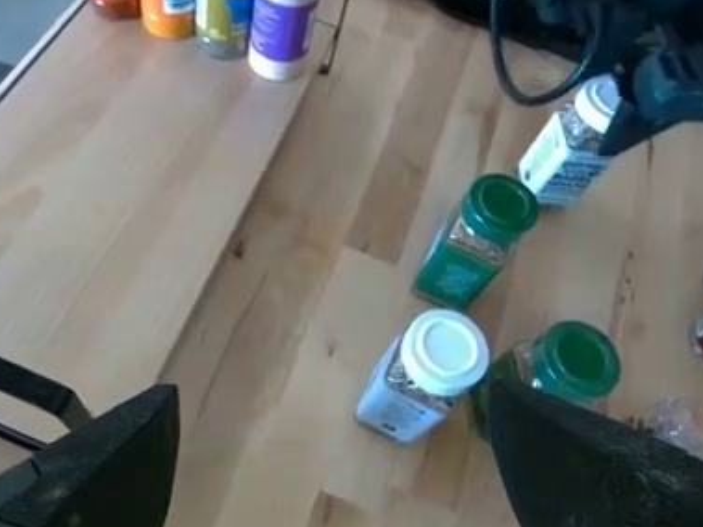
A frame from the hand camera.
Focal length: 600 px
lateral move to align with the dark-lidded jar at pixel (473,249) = 11.6 cm to the right
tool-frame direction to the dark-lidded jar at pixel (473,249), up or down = down
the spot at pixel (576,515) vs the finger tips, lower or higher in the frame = lower
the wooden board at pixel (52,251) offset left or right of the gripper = 15.2 cm to the left
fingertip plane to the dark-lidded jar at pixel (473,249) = 27.2 cm
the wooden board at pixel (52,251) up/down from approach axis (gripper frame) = 4.5 cm down
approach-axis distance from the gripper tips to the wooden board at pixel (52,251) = 27.5 cm
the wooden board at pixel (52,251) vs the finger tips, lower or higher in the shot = higher
